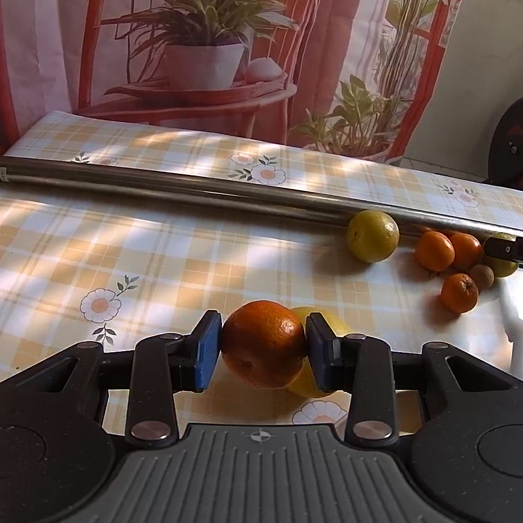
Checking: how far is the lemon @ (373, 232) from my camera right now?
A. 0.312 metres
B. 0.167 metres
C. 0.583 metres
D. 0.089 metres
A
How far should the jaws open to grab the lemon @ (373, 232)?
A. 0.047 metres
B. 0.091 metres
A
